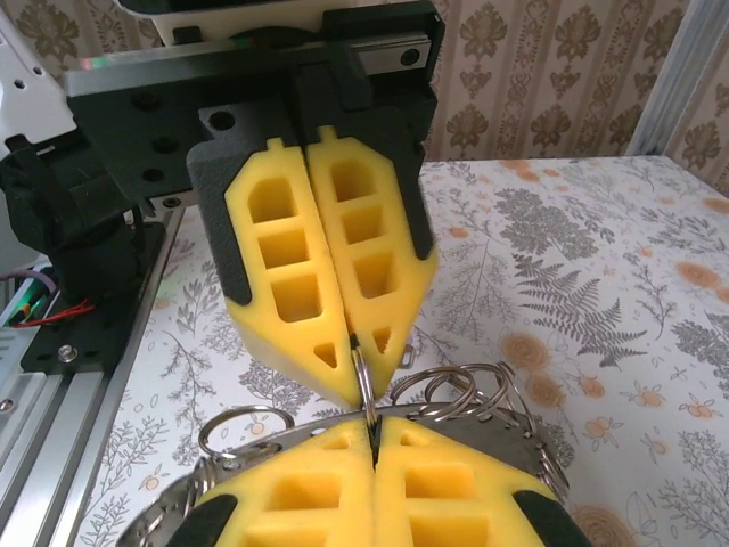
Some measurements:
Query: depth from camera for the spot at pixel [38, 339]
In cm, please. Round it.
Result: 36
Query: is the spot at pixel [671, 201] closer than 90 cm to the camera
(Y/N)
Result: Y
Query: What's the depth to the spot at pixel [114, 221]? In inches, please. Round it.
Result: 14
